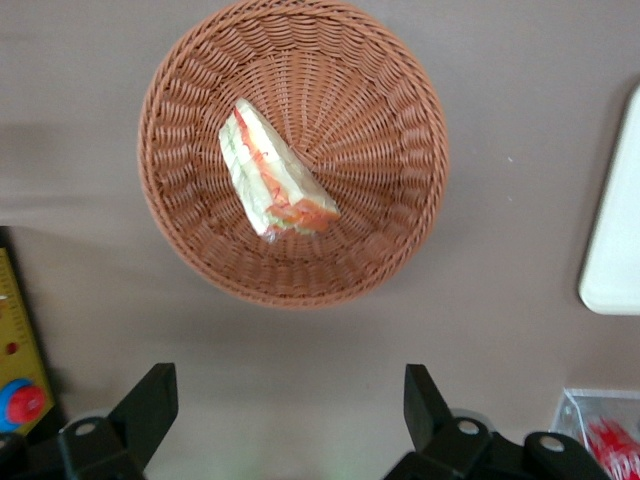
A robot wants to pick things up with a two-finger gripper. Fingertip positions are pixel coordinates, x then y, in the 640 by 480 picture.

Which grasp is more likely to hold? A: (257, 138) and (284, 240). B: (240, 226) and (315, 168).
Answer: B

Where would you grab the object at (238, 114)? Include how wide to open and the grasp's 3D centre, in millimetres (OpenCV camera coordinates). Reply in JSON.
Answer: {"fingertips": [[231, 221], [314, 160]], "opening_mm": 88, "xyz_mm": [-42, -44, 322]}

